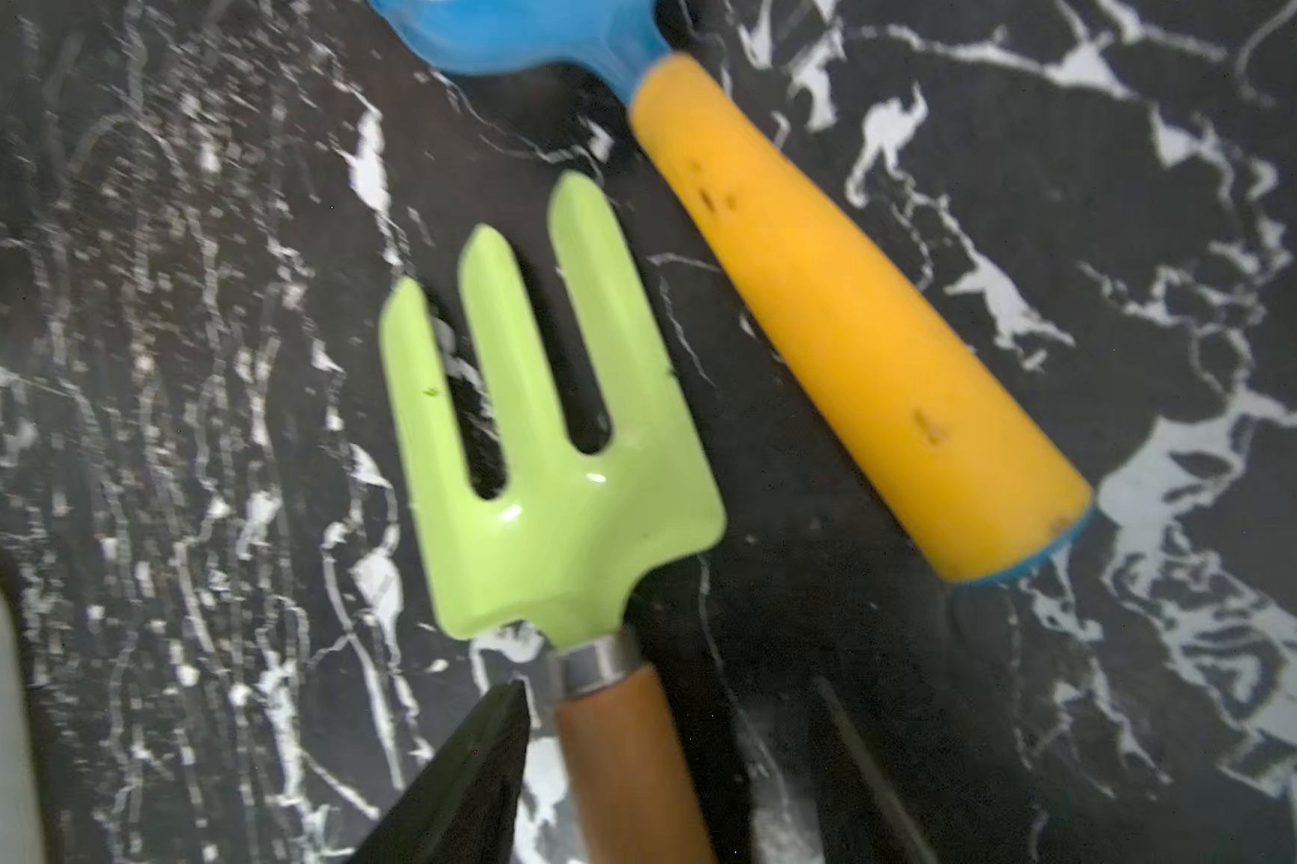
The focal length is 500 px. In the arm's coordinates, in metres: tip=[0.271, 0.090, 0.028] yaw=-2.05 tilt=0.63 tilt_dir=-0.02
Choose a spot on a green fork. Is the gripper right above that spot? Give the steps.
Green fork: at (541, 553)
Spot straight below the gripper: (670, 707)
Offset right in the picture: about -0.031 m
Offset up in the picture: about 0.025 m
Picture right, in the arm's axes = (cos(yaw), sin(yaw)) = (cos(-2.05), sin(-2.05)) = (-0.461, -0.887)
Picture up, in the arm's axes = (-sin(yaw), cos(yaw)) = (0.887, -0.461)
Move = offset right * picture right + offset up * picture up = -0.031 * (-0.461, -0.887) + 0.025 * (0.887, -0.461) = (0.036, 0.016) m
Target = tip + move = (0.271, 0.090) + (0.036, 0.016) = (0.307, 0.106) m
Distance to move = sqrt(0.036^2 + 0.016^2) = 0.039 m
Lined up (within 0.02 m)? 0.039 >= 0.02, so no
